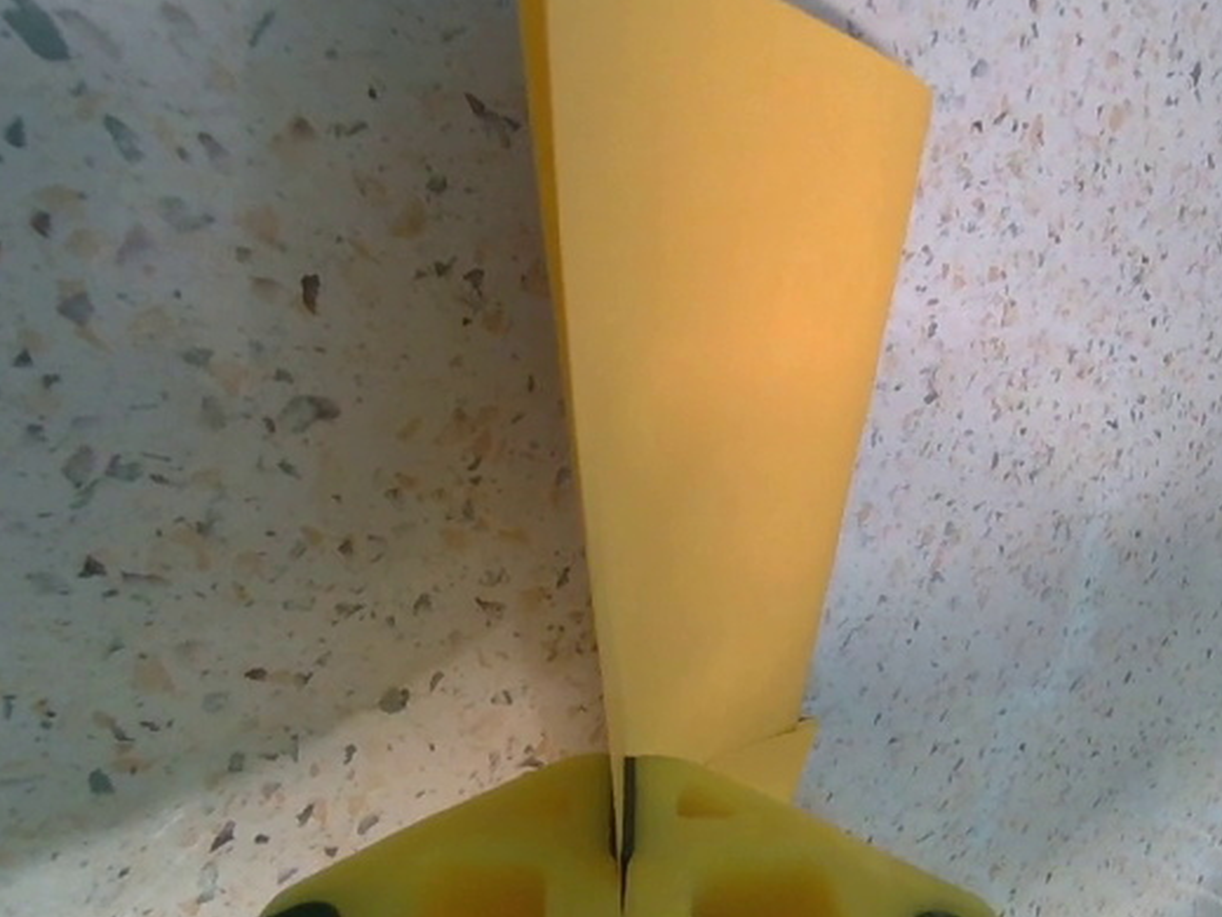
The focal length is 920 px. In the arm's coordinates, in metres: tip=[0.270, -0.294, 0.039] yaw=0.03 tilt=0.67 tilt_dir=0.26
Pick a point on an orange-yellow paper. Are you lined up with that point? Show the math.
Orange-yellow paper: at (732, 146)
Spot straight below the gripper: (487, 682)
Gap right in the image ≈ 0.035 m
Gap up in the image ≈ 0.063 m
Image right, in the arm's axes = (cos(yaw), sin(yaw)) = (cos(0.03), sin(0.03)) = (1.000, 0.030)
Image up, in the arm's axes = (-sin(yaw), cos(yaw)) = (-0.030, 1.000)
Move = gap right · image right + gap up · image up = 0.035 · (1.000, 0.030) + 0.063 · (-0.030, 1.000) = (0.033, 0.064) m
Target = tip + move = (0.270, -0.294) + (0.033, 0.064) = (0.303, -0.230) m
Distance to move = √(0.033² + 0.064²) = 0.072 m
Lined up (within 0.02 m)? 0.072 ≥ 0.02, so no
